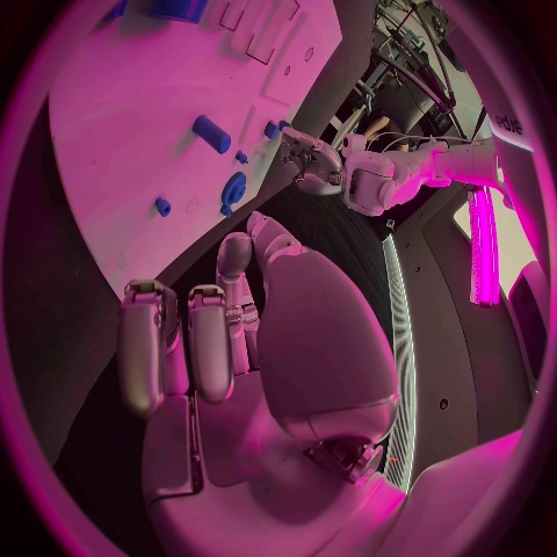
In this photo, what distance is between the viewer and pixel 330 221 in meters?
1.493

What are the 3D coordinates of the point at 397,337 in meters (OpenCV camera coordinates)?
(1.321, 0.506, 1.324)

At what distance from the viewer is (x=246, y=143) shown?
207mm

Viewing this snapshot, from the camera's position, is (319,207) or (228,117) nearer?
(228,117)

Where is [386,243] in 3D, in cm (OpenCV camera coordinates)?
(205.3, -51.0, 238.8)

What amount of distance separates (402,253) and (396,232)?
586mm

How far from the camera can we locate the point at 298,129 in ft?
1.141

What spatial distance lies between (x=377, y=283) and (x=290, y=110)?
1.860 metres

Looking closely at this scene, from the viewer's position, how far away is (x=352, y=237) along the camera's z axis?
167.7cm

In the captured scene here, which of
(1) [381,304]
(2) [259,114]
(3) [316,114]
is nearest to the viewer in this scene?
(2) [259,114]

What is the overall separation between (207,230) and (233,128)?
0.178m

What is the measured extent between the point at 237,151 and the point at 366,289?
1523 millimetres

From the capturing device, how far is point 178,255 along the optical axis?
252 mm

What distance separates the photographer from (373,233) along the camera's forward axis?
2.341 m

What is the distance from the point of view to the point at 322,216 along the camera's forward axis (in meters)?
1.430

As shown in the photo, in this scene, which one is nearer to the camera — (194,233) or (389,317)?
(194,233)

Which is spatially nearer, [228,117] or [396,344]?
[228,117]

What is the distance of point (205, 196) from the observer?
8.74 inches

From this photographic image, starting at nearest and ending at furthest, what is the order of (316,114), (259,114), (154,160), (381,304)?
1. (154,160)
2. (259,114)
3. (316,114)
4. (381,304)

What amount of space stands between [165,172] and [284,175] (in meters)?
0.524

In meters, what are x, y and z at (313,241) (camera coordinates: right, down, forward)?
(0.304, -0.221, 1.161)

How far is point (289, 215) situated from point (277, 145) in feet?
2.707

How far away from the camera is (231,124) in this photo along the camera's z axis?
159mm
